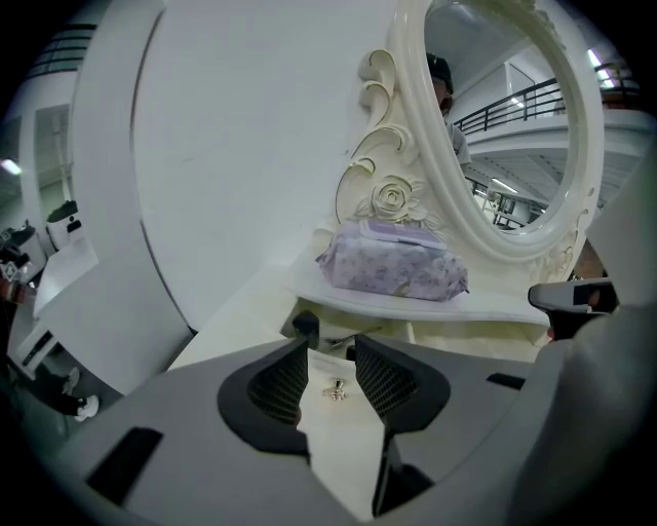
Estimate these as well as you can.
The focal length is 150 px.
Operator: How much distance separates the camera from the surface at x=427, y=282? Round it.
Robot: 15 cm
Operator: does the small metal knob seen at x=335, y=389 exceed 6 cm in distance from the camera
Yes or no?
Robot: yes
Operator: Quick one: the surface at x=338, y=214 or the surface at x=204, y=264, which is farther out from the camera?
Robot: the surface at x=204, y=264
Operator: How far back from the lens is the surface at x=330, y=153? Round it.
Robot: 21 cm
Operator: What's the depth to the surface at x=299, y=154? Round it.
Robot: 22 cm
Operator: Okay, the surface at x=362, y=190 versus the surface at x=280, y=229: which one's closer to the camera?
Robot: the surface at x=362, y=190
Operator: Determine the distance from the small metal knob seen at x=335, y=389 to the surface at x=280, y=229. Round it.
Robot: 27 cm
